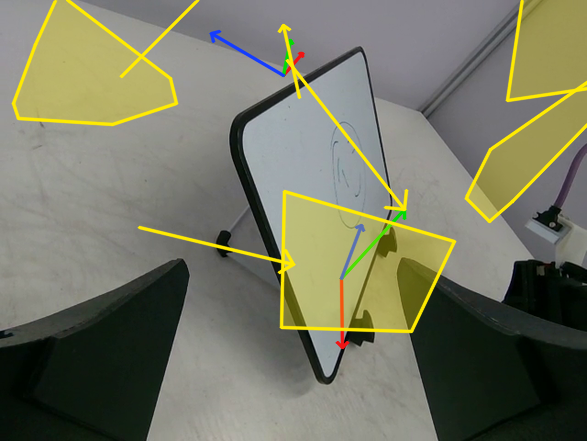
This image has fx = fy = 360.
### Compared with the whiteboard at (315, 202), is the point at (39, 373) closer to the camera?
yes

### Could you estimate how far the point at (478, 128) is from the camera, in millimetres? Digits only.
912

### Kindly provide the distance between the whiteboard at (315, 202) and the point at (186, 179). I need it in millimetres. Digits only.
148

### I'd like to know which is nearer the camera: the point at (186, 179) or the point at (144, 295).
point at (144, 295)

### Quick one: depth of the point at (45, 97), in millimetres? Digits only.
325

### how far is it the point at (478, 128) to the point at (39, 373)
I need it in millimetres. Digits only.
1028

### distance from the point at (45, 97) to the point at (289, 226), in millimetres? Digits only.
270

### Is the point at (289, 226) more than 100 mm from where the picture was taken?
yes

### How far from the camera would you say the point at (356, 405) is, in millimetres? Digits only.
306

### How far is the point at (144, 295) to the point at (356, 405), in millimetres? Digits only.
258

